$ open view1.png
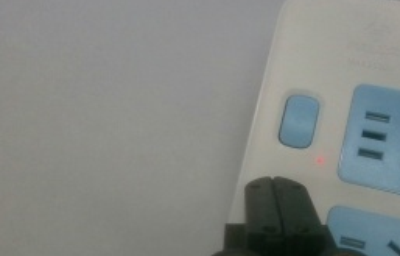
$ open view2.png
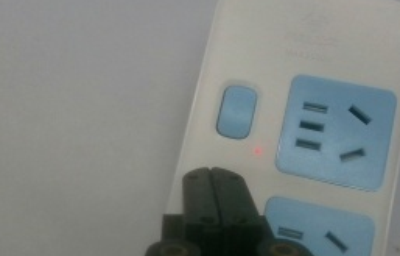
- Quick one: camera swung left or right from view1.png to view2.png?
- right
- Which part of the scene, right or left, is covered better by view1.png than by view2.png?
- left
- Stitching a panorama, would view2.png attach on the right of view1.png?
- yes
